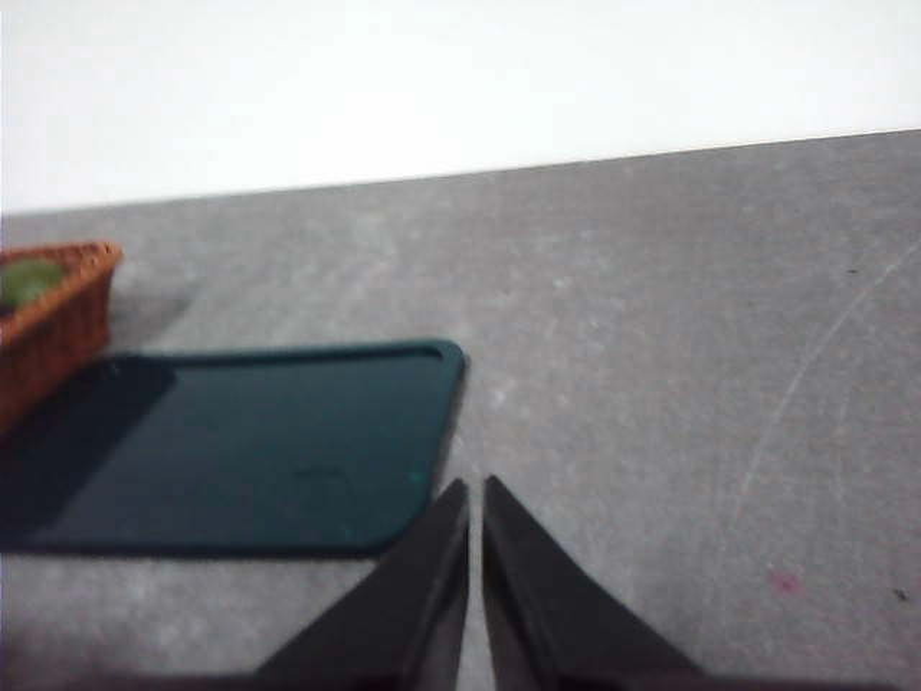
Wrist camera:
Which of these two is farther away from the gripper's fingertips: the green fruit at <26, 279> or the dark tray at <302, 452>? the green fruit
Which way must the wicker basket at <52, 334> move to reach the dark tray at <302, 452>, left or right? right
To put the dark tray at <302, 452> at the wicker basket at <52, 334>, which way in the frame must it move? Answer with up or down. up
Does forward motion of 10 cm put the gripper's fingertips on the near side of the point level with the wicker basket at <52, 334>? yes
